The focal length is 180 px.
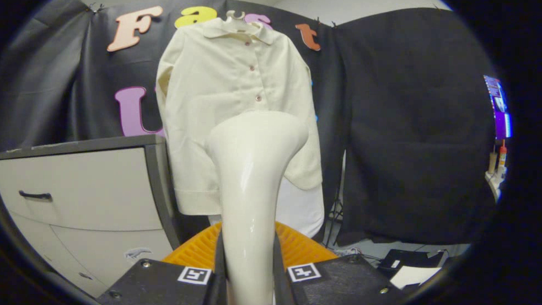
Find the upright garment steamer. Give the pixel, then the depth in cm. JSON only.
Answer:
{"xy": [251, 178], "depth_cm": 11.4}

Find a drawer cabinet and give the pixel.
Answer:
(80, 194)

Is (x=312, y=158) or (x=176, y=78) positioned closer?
(x=176, y=78)

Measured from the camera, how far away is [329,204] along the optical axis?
128.3 centimetres

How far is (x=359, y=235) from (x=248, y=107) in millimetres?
1461

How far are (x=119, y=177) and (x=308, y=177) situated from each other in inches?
17.52

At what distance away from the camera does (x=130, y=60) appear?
502mm

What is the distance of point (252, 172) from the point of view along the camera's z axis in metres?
0.12

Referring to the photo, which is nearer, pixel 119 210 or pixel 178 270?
pixel 178 270

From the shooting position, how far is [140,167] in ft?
0.66

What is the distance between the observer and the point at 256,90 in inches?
17.02

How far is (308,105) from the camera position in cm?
51.7

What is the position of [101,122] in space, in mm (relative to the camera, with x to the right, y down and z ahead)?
(-707, -142, 499)

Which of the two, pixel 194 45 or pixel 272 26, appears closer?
pixel 194 45

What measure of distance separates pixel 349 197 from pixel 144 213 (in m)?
1.34

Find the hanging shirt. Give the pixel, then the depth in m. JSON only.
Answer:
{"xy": [237, 106], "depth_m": 0.407}

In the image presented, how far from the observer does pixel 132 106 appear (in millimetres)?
561

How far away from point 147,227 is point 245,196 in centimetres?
23.2

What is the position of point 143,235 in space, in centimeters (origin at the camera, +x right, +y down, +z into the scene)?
(-20.5, 16.4, 21.4)

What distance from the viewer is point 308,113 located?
1.680ft
